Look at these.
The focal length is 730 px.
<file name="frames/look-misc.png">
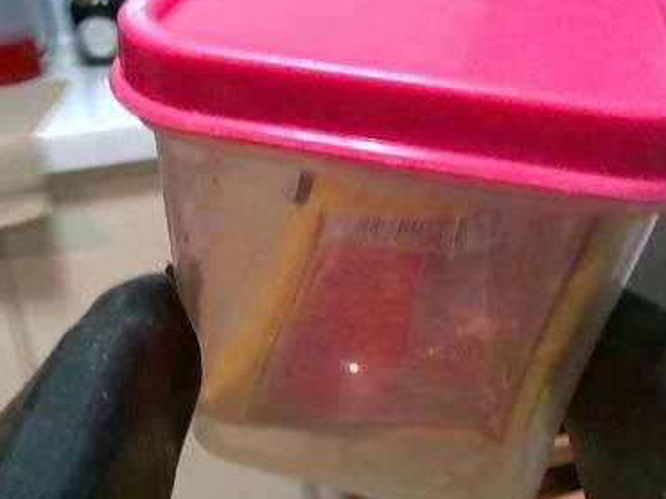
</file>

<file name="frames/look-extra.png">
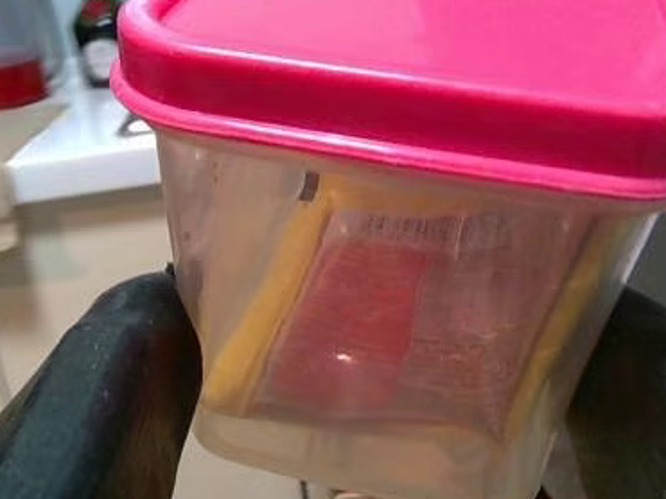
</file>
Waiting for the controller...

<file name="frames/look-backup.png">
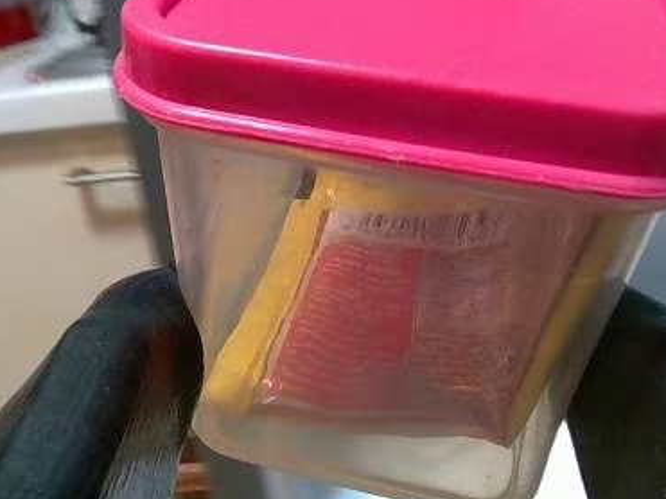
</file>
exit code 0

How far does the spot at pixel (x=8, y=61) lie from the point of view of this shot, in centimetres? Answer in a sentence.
Seen from the camera, the spot at pixel (x=8, y=61) lies at a depth of 85.3 cm.
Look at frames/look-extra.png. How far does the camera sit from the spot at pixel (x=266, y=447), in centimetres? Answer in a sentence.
In camera coordinates, the spot at pixel (x=266, y=447) has a depth of 10.8 cm.
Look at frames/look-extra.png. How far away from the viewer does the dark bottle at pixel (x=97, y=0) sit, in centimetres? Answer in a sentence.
The distance from the camera to the dark bottle at pixel (x=97, y=0) is 96.7 cm.
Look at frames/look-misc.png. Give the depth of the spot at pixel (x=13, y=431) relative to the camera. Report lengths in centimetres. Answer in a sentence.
Relative to the camera, the spot at pixel (x=13, y=431) sits at a depth of 6.3 cm.
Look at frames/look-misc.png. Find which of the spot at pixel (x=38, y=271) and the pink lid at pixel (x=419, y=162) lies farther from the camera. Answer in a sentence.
Seen from the camera, of the spot at pixel (x=38, y=271) and the pink lid at pixel (x=419, y=162) the further one is the spot at pixel (x=38, y=271).
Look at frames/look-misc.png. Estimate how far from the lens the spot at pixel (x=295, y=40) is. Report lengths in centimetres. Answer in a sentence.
As far as I can tell, the spot at pixel (x=295, y=40) is 7.0 cm from the camera.
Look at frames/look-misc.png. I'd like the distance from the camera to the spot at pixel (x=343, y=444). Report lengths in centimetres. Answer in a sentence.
The depth of the spot at pixel (x=343, y=444) is 10.5 cm.
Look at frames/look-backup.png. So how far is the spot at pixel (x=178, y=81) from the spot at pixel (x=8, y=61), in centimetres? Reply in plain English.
Straight-line distance, the spot at pixel (x=178, y=81) to the spot at pixel (x=8, y=61): 89.6 cm.
